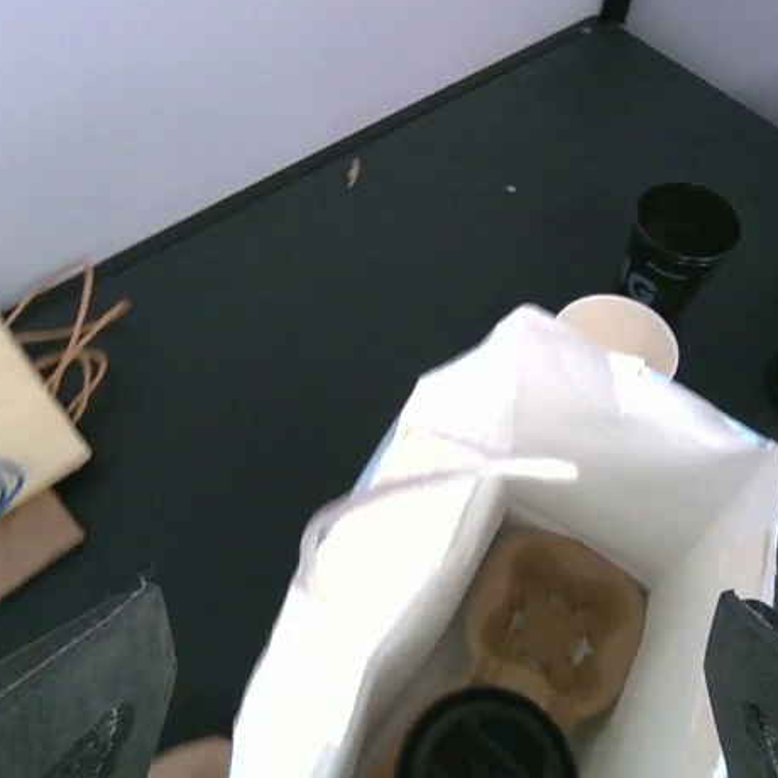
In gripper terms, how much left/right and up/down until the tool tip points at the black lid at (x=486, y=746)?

0.8 inches right, 8.2 inches down

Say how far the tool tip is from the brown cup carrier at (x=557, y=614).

15.5 inches

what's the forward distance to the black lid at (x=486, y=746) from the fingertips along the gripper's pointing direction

5.5 inches

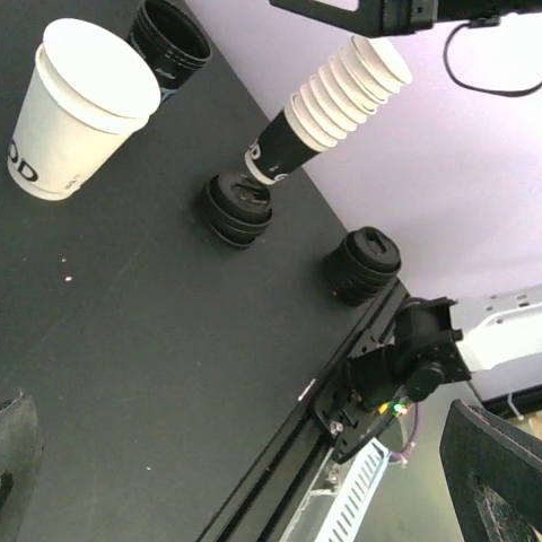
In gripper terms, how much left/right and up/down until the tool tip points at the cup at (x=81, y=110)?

4.6 inches left, 1.6 inches up

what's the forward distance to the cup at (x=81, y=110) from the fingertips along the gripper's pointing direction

10.1 inches

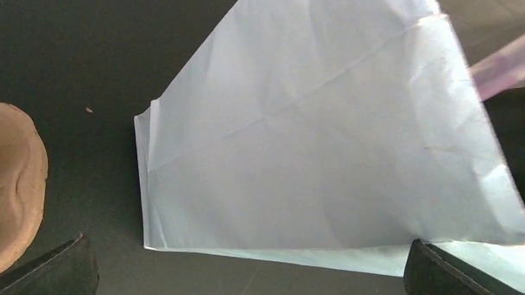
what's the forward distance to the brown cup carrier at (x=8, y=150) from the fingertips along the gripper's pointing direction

4.7 inches

